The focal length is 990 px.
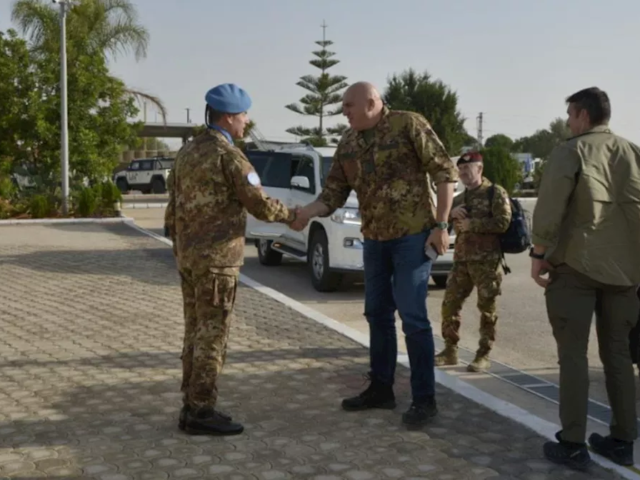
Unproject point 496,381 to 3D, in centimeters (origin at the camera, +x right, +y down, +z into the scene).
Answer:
(129, 103, 728)

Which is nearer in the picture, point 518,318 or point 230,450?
point 230,450

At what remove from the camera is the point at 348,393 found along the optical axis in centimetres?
655

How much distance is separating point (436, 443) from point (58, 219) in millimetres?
21317

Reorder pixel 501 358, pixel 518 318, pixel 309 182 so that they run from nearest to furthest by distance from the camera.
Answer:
pixel 501 358, pixel 518 318, pixel 309 182

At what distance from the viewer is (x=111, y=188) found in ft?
89.1

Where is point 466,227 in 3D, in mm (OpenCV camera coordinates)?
(1081, -92, 7352)

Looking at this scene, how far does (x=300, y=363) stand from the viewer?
24.6 ft

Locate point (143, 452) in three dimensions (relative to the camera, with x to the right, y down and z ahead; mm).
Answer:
(-919, 1109, 5180)

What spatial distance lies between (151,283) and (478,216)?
5.99 m

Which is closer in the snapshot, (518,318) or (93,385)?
(93,385)

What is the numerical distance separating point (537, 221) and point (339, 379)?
243cm

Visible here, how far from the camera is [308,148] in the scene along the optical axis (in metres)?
14.4

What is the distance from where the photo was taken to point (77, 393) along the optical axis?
6.50 m

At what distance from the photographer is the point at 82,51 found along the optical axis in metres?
30.7

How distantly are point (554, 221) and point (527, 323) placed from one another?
17.4 feet

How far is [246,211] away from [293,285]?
765 cm

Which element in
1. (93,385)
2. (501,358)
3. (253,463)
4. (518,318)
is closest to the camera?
(253,463)

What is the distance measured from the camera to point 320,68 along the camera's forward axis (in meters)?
53.8

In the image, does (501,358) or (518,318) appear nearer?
(501,358)

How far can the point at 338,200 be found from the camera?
6.18 metres

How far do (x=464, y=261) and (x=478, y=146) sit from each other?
4719 centimetres

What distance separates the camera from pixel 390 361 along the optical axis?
613 centimetres
